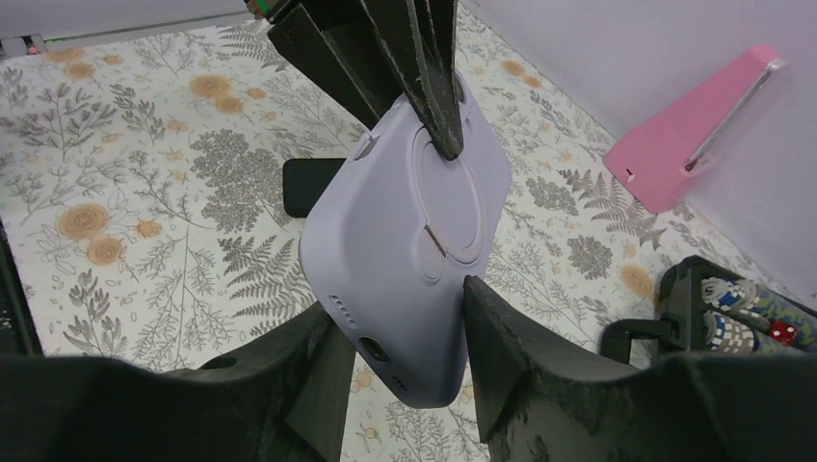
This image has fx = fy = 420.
To be in line with the phone at (307, 172), the fingertips should slide 11.2 centimeters to the left.
Measured along the approach axis, the fingertips are short of the phone at (307, 172) by 25.8 centimeters.
